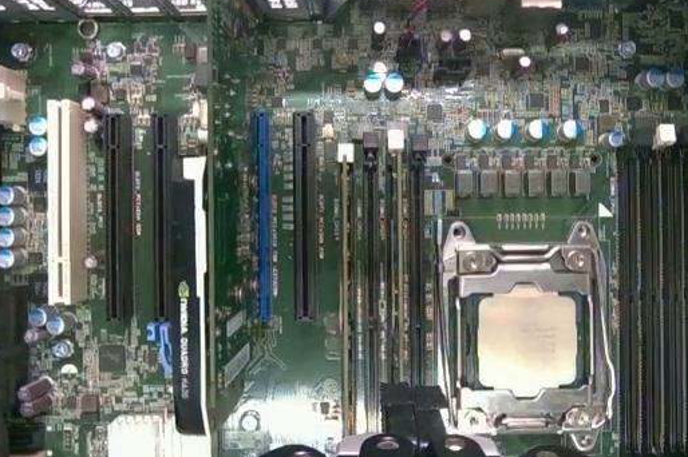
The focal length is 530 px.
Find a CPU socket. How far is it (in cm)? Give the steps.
Position in the image: (526, 368)
Edge pixels: (527, 243), (527, 432)
Size in pixels = 432 − 243 = 189 px
Physical size ≈ 8.3 cm
Depth = focal length × physical size ÷ size in pixels = 530 × 8.3 ÷ 189 = 23.3 cm
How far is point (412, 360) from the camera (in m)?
0.233
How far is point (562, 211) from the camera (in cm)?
23.6
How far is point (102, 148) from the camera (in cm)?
23.2
